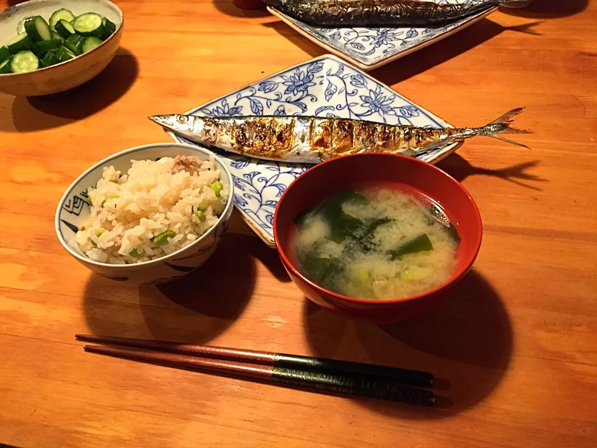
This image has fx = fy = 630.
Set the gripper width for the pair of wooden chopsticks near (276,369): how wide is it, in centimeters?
roughly 1.6 centimeters
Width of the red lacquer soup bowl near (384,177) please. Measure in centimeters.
roughly 12.2 centimeters
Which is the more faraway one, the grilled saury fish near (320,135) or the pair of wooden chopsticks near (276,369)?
the grilled saury fish
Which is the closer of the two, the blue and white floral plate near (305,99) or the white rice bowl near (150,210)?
the white rice bowl
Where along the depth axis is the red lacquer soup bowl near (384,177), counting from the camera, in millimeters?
roughly 392 millimeters
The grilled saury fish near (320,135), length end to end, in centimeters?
roughly 29.1 centimeters
